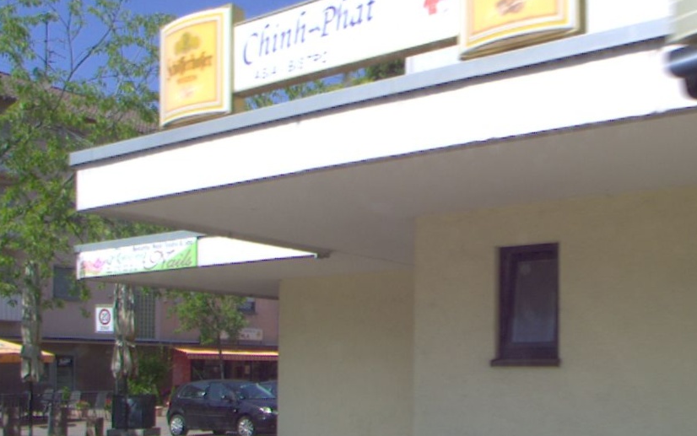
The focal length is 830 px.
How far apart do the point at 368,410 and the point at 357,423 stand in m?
0.27

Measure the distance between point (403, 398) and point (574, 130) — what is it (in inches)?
290

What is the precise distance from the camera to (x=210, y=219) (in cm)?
814

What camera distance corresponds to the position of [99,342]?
37.9m

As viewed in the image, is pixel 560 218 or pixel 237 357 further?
pixel 237 357

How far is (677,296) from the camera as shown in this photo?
6113 millimetres

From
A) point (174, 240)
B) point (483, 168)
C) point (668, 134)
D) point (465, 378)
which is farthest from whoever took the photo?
point (174, 240)

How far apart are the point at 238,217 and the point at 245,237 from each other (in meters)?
1.01

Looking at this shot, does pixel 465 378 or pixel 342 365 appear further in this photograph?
pixel 342 365

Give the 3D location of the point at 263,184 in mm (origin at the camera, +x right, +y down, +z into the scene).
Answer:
(-615, -229, 6442)

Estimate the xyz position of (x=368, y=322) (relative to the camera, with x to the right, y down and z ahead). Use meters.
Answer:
(0.29, 1.45, 11.98)

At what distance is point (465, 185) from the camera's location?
6.38 metres

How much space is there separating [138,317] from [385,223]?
819 cm

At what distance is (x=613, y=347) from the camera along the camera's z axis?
6388 millimetres

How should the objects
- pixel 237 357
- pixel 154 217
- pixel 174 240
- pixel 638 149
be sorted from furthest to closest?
pixel 237 357, pixel 174 240, pixel 154 217, pixel 638 149

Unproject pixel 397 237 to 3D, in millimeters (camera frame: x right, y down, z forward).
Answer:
(528, 194, 8848)

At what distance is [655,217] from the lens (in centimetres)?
633

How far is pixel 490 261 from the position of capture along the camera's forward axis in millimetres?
7225

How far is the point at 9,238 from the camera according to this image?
15.1m

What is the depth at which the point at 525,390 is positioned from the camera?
682 cm

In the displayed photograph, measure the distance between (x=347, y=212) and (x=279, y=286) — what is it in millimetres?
5698

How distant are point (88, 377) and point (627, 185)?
34411mm

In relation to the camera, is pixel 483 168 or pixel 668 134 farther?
pixel 483 168
